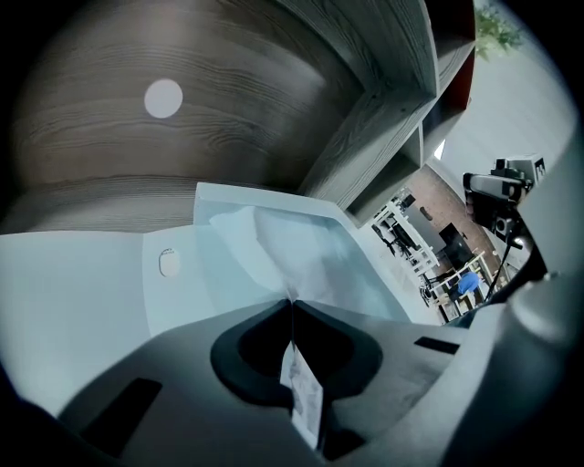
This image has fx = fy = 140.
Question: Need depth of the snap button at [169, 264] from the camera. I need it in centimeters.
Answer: Roughly 10.5 centimeters.

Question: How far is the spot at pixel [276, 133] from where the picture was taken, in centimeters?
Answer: The spot at pixel [276, 133] sits about 20.9 centimeters away.

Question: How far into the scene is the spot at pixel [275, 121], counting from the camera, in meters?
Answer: Its depth is about 0.190 meters.

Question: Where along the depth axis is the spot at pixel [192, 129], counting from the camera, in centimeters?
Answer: Around 14.0 centimeters.

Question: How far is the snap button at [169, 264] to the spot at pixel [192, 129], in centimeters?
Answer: 17.9 centimeters

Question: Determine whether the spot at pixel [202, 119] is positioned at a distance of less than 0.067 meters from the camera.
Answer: no

